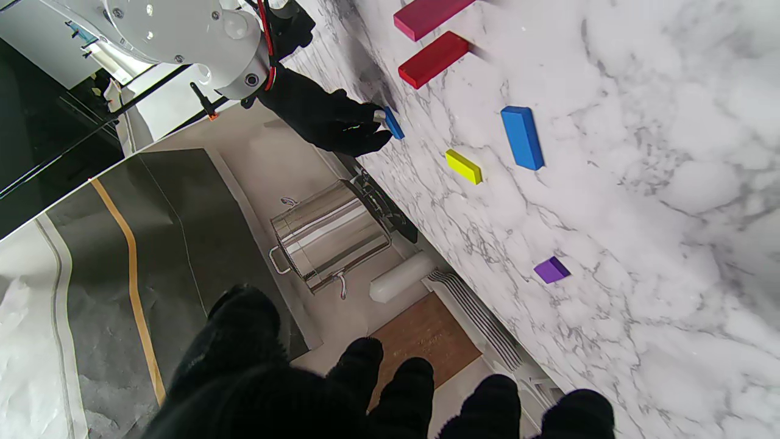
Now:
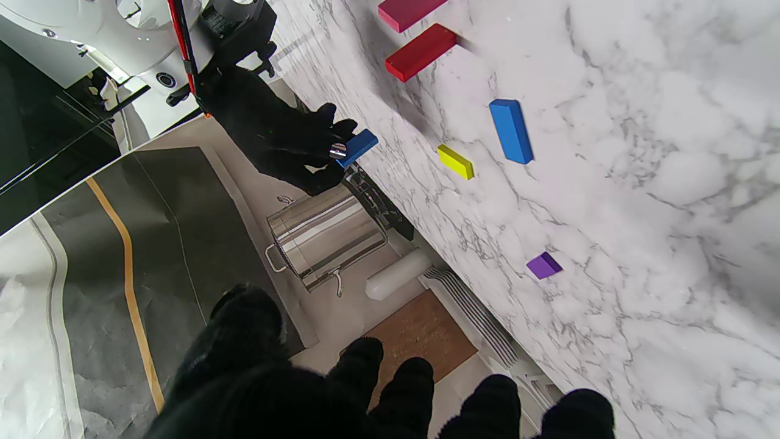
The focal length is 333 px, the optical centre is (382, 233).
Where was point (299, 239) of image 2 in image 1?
[303, 241]
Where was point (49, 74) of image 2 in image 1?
[53, 75]
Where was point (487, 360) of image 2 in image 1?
[491, 363]
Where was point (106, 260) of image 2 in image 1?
[110, 261]
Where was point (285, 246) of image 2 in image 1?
[289, 248]
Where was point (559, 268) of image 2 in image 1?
[567, 273]
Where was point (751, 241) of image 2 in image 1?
[764, 249]
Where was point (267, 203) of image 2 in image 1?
[270, 206]
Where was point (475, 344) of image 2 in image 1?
[479, 346]
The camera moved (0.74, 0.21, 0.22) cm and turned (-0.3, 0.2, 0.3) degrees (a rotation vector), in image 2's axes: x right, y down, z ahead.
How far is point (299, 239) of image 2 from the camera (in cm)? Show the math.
Same point in image 1: (303, 241)
Lens distortion: small
Corrected for the turn = (303, 241) rotated by (0.3, -0.2, -0.3) degrees = (302, 240)
Parallax in x = 302 - 299 = 3 px, too small to triangulate
Depth by eye: about 85.9 cm
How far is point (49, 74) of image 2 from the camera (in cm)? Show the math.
Same point in image 1: (53, 75)
Lens distortion: small
Corrected for the turn = (53, 75) rotated by (0.3, -0.2, -0.3) degrees = (49, 74)
Parallax in x = 49 - 49 = 0 px, too small to triangulate
Depth by eye: about 411.9 cm
